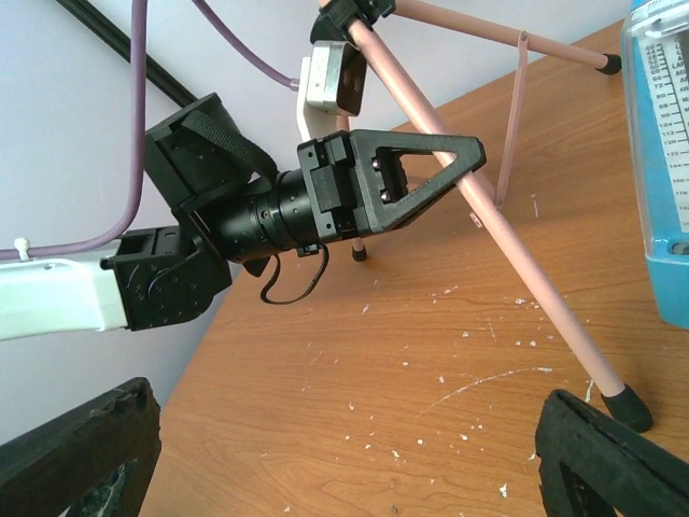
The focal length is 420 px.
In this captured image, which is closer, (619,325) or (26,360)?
(619,325)

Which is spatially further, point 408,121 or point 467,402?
point 408,121

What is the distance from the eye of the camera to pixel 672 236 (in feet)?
0.77

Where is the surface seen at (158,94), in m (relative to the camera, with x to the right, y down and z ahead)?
(-0.396, -0.347, 0.893)

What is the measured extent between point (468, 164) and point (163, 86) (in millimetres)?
838

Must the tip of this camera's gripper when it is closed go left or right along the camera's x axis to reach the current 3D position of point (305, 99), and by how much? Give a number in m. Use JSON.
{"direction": "left", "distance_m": 0.027}

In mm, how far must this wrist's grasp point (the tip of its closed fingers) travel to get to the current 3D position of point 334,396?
379

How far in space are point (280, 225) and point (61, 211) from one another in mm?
649

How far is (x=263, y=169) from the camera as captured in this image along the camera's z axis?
0.30 meters

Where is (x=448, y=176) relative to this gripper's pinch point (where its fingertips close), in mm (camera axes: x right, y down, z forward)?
(61, -81, 157)

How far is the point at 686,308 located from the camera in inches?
9.89

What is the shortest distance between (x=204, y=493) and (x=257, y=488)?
0.350 feet

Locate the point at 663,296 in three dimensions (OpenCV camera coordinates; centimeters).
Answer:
(19.8, 2.5, 25.7)

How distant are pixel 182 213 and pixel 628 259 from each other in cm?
33.3

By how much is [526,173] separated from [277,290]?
42.0cm

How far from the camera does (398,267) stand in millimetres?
511

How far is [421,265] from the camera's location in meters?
0.48

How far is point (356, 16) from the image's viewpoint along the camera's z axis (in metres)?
0.27

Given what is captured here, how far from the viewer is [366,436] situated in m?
0.39

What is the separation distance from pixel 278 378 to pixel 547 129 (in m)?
0.44

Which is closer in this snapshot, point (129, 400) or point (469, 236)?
point (129, 400)

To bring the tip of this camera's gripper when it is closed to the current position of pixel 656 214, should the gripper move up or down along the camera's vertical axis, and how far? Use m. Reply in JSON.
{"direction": "up", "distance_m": 0.056}

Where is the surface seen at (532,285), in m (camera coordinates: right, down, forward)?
(0.114, 0.018, 0.254)

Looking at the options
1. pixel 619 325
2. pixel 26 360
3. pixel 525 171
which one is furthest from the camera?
pixel 26 360

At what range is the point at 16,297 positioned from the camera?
28.2 centimetres

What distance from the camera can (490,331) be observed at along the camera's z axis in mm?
367

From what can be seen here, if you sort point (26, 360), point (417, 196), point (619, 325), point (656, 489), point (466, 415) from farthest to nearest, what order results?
point (26, 360) → point (466, 415) → point (619, 325) → point (417, 196) → point (656, 489)
